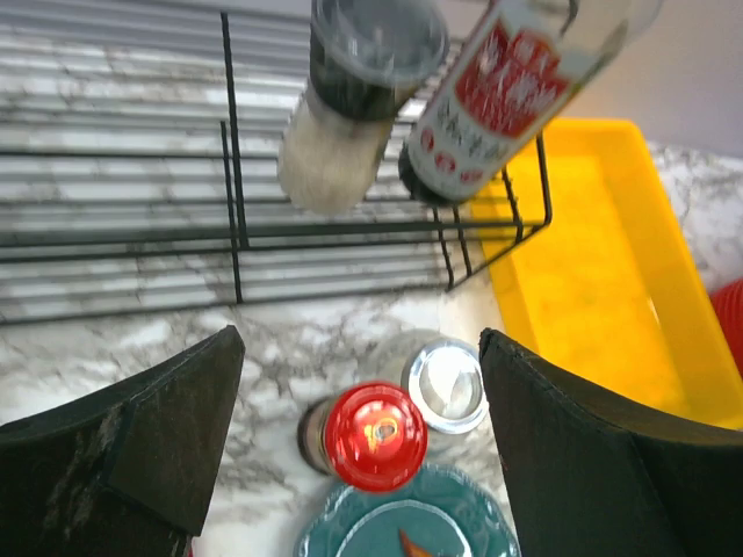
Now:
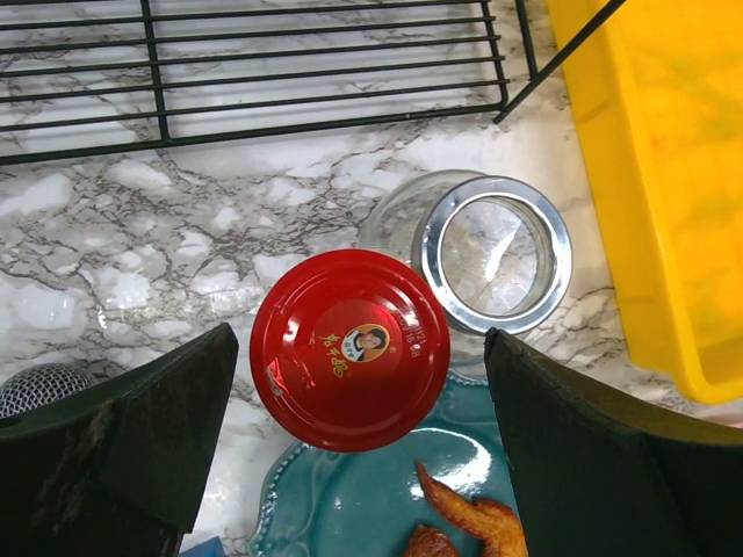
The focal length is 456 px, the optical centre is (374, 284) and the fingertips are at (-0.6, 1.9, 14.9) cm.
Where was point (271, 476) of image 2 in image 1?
[301, 537]
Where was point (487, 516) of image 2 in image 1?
out of view
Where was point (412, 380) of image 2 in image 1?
[409, 453]
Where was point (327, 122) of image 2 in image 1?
[340, 292]
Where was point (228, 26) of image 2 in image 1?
[280, 229]
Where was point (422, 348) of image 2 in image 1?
[413, 436]
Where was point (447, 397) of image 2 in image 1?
[420, 479]
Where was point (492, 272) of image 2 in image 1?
[449, 394]
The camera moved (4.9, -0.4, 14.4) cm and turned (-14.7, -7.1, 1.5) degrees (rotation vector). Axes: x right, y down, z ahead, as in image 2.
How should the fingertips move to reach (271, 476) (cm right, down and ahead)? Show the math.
Same point in image 1: (301, 537)
Lens distortion: small
Without the rotation = (301, 537) rotated by (14.7, 7.1, -1.5) degrees = (367, 399)
Shift in x = 367 − 271 = 96 px
Pixels from centre = 367 − 374 = -7 px
Depth = (focal length × move right − pixels from centre × move ahead) / shift = (456 × 4.9 − (-7) × 14.4) / 96 = (2234.4 − (-100.8)) / 96 = 2335.2 / 96 = 24.3 cm
Right of the camera = (x − centre x) × depth / focal length = (271 − 374) × 24.3 / 456 = -5.5 cm
Down from the camera = (y − centre y) × depth / focal length = (476 − 284) × 24.3 / 456 = 10.2 cm
Offset = (right, down, depth) − fingertips = (-5.5, 10.2, 24.3) − (-0.6, 1.9, 14.9) = (-4.9, 8.3, 9.4) cm
Is that point where the fingertips would close? no
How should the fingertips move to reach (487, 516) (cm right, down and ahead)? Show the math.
Same point in image 1: out of view, so can't triangulate
Depth ≈ 26.7 cm
Right of the camera ≈ 6.7 cm
Down from the camera ≈ 13.8 cm
Offset = (right, down, depth) − fingertips = (6.7, 13.8, 26.7) − (-0.6, 1.9, 14.9) = (7.3, 11.9, 11.8) cm
Is that point where the fingertips would close? no
